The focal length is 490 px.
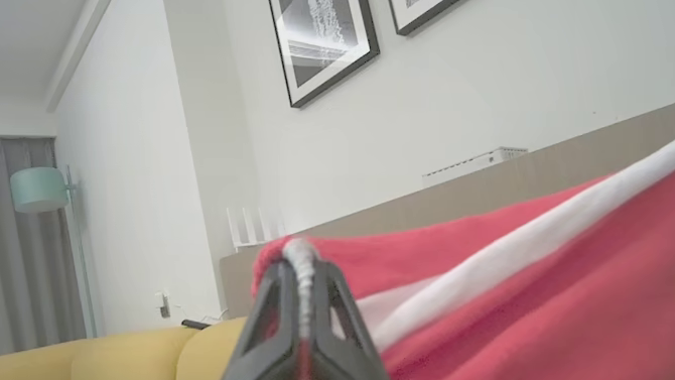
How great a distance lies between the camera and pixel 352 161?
161.2 cm

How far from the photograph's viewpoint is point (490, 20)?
4.142 ft

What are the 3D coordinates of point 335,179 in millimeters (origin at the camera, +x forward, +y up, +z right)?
(1663, 32, -7)

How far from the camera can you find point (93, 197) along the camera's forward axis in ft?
9.04

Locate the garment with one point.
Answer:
(561, 377)

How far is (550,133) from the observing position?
1.15 m

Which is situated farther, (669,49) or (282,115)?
(282,115)

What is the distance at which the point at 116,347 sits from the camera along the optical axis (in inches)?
69.02

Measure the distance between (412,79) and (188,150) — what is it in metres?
0.88

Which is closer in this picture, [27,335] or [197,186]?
[197,186]

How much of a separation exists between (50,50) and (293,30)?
1.93 meters

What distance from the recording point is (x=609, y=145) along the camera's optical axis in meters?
0.82

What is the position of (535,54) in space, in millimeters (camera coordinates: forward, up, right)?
(1182, 305, 447)

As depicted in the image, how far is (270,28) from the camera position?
190.1 centimetres

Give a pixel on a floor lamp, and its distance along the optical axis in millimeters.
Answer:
[38,190], 2708 millimeters

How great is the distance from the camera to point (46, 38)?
8.992ft

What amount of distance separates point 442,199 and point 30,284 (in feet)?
9.89

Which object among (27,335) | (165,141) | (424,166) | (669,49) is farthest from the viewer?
(27,335)

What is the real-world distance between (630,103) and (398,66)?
0.62 metres
